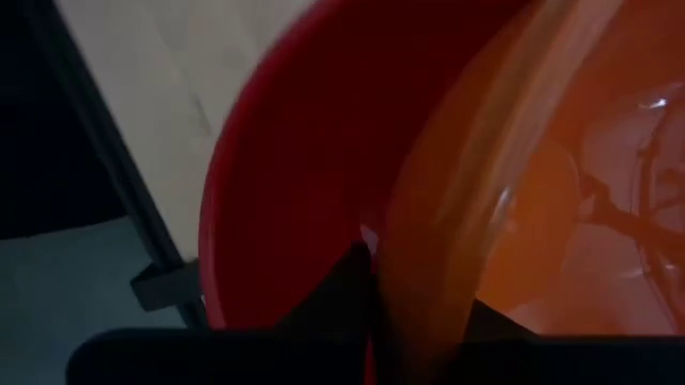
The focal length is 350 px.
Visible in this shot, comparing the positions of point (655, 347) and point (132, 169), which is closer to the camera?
point (655, 347)

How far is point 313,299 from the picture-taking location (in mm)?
68

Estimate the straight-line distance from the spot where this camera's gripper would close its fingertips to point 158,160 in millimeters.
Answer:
194

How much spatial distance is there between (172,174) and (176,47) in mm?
84

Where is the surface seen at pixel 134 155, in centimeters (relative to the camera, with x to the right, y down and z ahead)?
(-14.4, -2.7, 23.6)

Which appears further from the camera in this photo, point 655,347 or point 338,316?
point 338,316

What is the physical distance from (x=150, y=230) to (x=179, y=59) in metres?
0.12

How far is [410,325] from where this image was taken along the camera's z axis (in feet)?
0.22

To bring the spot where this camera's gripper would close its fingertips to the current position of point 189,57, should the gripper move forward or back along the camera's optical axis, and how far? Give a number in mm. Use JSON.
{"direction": "forward", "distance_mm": 114}

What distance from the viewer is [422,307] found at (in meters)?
0.06

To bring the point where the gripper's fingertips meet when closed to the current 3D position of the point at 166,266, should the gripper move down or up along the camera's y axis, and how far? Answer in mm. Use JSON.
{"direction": "down", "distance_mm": 35}

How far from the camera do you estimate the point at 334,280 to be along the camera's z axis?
0.252 feet

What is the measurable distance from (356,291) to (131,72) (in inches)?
9.03

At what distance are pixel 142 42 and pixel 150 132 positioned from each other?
0.06 meters

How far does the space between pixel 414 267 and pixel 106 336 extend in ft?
0.17

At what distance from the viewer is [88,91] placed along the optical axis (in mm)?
224

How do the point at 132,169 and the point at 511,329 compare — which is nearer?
the point at 511,329

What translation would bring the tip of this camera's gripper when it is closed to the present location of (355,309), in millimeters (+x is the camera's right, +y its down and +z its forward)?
(-9, 3, -45)

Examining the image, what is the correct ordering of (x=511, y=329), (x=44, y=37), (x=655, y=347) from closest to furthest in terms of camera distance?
1. (x=655, y=347)
2. (x=511, y=329)
3. (x=44, y=37)

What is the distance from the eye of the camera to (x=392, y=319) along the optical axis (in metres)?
0.07

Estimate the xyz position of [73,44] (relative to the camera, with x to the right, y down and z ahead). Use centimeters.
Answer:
(-17.1, -9.5, 21.7)

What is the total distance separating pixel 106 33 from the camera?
216mm

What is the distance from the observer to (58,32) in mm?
213

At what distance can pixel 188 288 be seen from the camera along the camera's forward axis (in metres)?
0.26

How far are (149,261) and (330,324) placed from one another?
0.824 ft

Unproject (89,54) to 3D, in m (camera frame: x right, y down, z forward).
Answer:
(-0.163, -0.089, 0.219)

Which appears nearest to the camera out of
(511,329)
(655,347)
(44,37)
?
(655,347)
